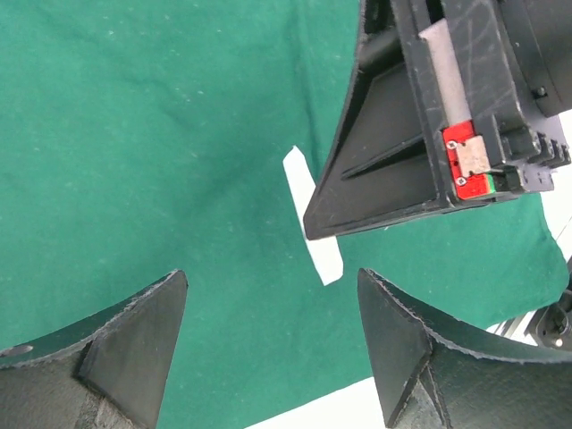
The spot at pixel 48,64 and the spot at pixel 483,257: which one is nearer to the camera?
the spot at pixel 48,64
Estimate how far from the lens the spot at pixel 556,240 is.
44.1 centimetres
For this image, is the camera closer to the spot at pixel 308,74 or not, when compared with the spot at pixel 20,285? Return a boolean.
false
How much distance separates the camera from the spot at pixel 280,13?
31.4 centimetres
Say the depth of the spot at pixel 311,362.
31.1 centimetres
